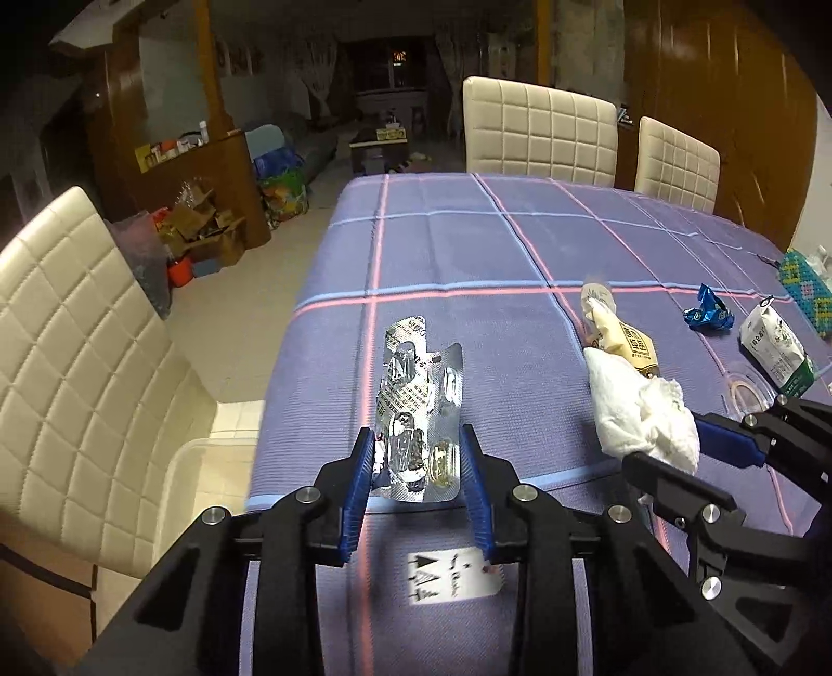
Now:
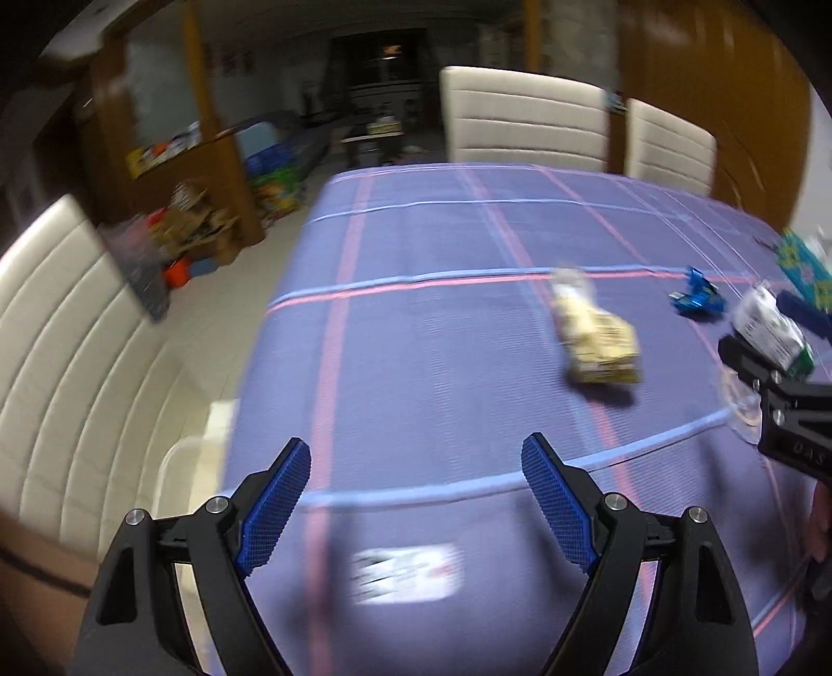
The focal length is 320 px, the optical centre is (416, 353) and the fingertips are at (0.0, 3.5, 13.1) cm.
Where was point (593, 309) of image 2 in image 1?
[620, 321]
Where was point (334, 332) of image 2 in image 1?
[369, 335]
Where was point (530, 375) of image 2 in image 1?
[560, 384]
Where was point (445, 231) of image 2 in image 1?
[470, 240]
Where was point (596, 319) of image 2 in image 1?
[623, 332]
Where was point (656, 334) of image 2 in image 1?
[670, 347]
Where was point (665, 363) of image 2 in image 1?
[679, 374]
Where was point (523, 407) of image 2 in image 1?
[555, 414]
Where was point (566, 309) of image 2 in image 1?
[599, 321]
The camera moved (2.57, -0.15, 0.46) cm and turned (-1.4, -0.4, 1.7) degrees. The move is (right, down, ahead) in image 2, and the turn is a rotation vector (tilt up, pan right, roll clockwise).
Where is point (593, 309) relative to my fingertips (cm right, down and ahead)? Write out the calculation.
Same point in image 1: (620, 321)
Lens distortion: too large to triangulate
Depth ~ 16.5 cm
Right of the camera ~ 10.3 cm
Down from the camera ~ -2.6 cm
From the fingertips = (right, down, depth) - fingertips = (10.3, -2.6, 16.5) - (0.0, 3.5, 13.1) = (10.3, -6.1, 3.4) cm
Would closing now pinch that exact spot? no
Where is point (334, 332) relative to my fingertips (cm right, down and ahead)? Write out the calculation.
Same point in image 1: (369, 335)
Lens distortion: small
Without the rotation = (369, 335) rotated by (1.4, 0.4, -1.7) degrees = (371, 329)
Parallax in x = 371 - 334 = 37 px
Pixels from centre = 371 - 416 = -45 px
Depth = (focal length * move right - pixels from centre * move ahead) / parallax = (320 * 2.57 - (-45) * 0.46) / 37 = (822.4 - (-20.7)) / 37 = 843.1 / 37 = 22.8 cm
Right of the camera ~ -6.0 cm
Down from the camera ~ -1.5 cm
From the fingertips = (right, down, depth) - fingertips = (-6.0, -1.5, 22.8) - (0.0, 3.5, 13.1) = (-6.0, -5.0, 9.7) cm
Would closing now pinch that exact spot? no
